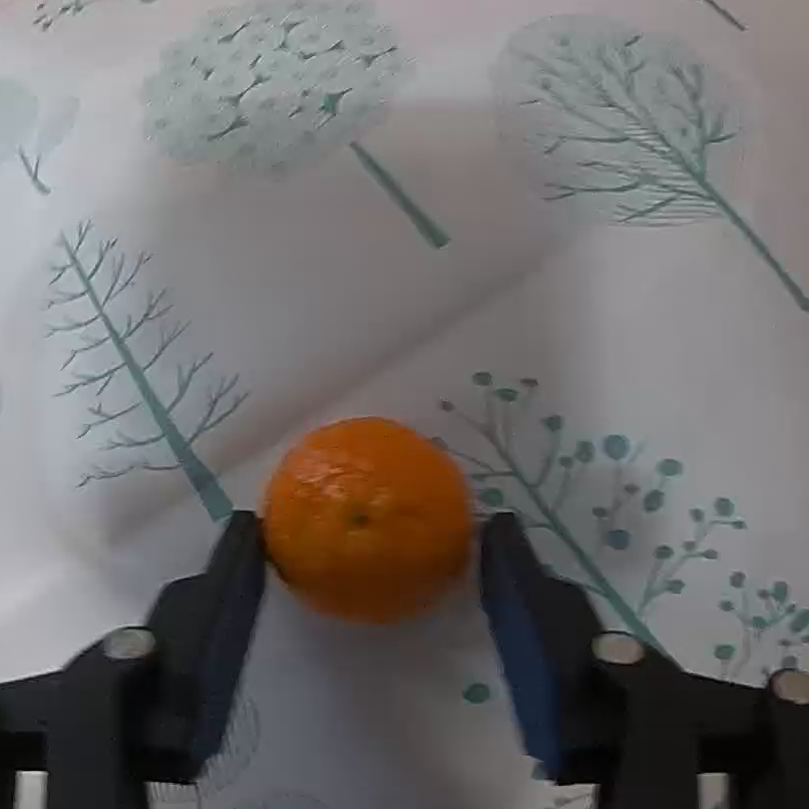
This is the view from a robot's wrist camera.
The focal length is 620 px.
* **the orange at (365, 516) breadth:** 37 mm
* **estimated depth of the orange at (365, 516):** 101 mm
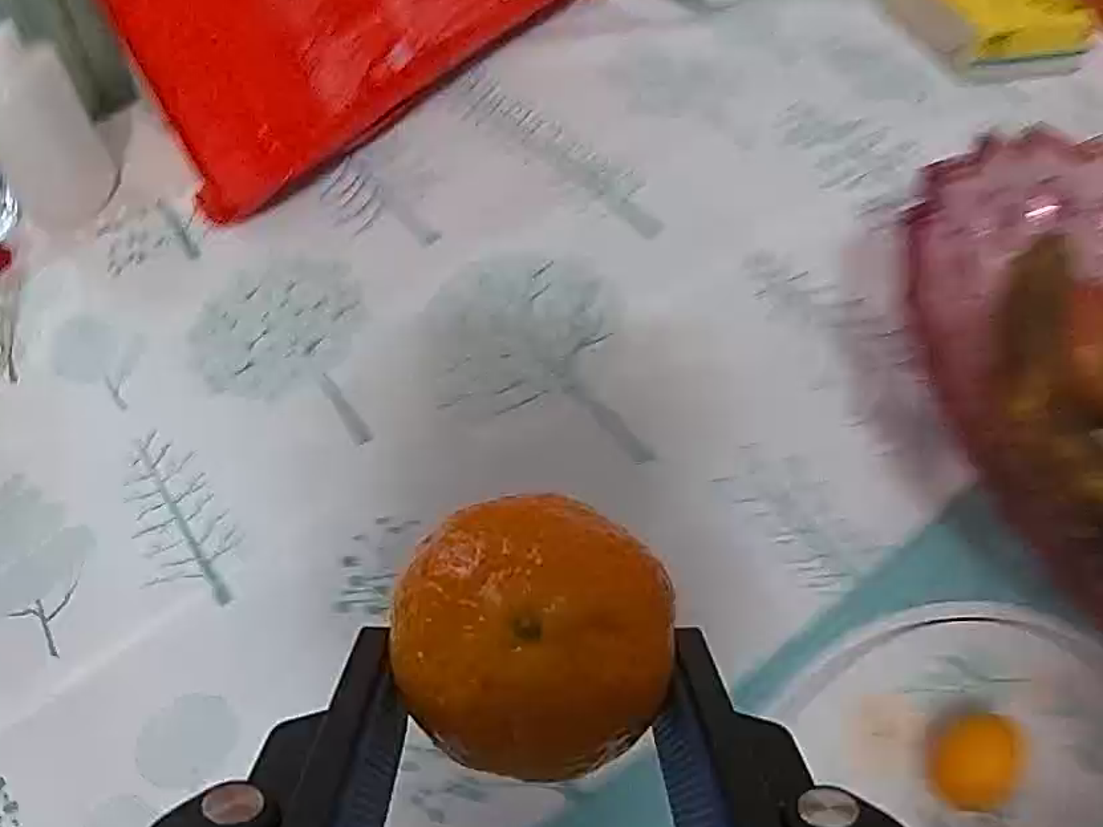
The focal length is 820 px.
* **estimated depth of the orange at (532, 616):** 100 mm
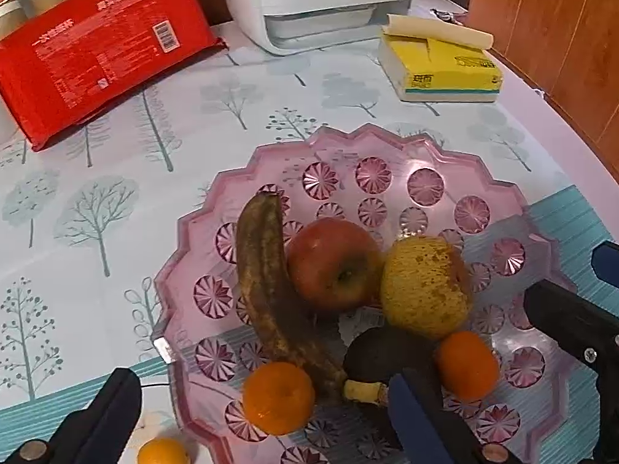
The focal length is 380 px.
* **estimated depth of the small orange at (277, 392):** 191 mm
